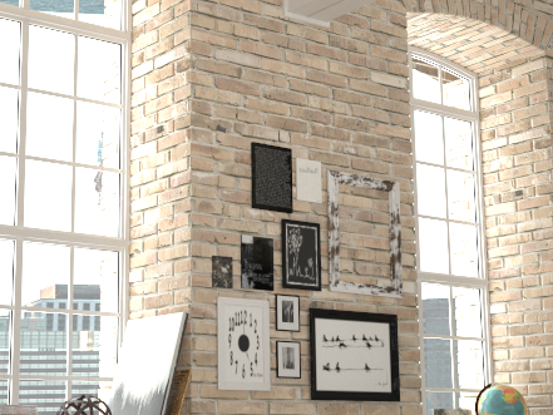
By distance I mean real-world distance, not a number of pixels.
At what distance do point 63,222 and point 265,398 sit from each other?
155 centimetres

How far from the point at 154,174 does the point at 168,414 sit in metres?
1.42

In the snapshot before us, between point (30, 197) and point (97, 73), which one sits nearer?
point (30, 197)

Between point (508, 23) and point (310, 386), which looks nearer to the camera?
point (310, 386)

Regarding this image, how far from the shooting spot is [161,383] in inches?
236

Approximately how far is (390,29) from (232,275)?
2188mm

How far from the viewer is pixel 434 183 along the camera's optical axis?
853cm

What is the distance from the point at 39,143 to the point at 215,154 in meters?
1.04

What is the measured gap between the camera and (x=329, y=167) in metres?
6.92

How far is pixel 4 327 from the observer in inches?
241

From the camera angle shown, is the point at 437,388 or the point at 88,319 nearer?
the point at 88,319

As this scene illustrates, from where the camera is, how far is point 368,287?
6937mm

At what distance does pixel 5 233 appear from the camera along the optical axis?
618 cm

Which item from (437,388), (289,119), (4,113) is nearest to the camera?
(4,113)

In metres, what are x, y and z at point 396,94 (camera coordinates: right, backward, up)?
(0.78, -7.41, 0.74)

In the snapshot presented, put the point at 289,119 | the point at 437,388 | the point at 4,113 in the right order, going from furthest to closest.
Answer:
1. the point at 437,388
2. the point at 289,119
3. the point at 4,113

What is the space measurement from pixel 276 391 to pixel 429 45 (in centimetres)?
334

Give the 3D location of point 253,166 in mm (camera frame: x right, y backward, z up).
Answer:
(-137, -6521, 240)

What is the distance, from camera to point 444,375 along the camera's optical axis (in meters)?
8.26

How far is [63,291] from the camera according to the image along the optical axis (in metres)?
6.40

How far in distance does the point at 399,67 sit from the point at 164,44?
170 cm

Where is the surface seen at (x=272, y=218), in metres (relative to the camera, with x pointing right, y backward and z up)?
(-0.03, -6.57, -0.07)

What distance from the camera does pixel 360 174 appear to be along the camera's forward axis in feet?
23.2
